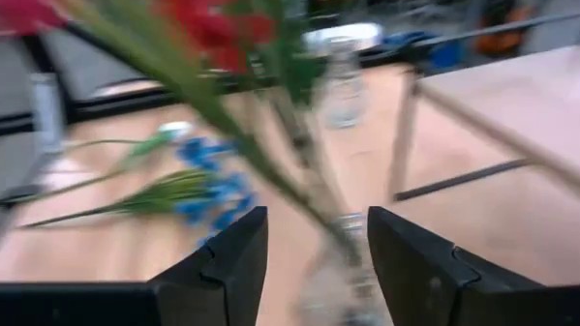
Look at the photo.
[INFO] deeper of the spot at x=449, y=213 and the spot at x=44, y=206: spot at x=44, y=206
[INFO] the spot at x=487, y=47 camera distance (millimetres): 2868
[INFO] depth reading for the spot at x=390, y=214 (millimetres): 98
[INFO] true distance the spot at x=140, y=130 to the spot at x=41, y=186 (millimetres): 179
